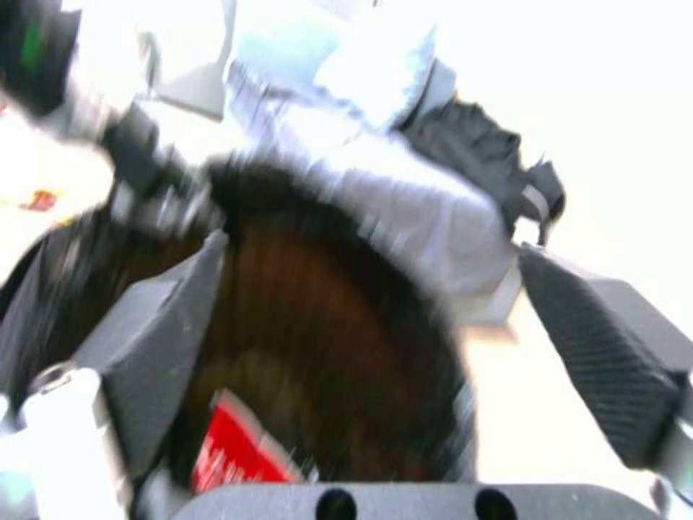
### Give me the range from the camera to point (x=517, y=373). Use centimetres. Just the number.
92.7

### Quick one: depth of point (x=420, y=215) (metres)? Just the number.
0.754

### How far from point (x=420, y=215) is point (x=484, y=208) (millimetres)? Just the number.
202

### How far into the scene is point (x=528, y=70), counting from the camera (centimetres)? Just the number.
114.3

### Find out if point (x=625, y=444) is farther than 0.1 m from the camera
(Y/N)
N.

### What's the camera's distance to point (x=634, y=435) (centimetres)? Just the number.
7.1

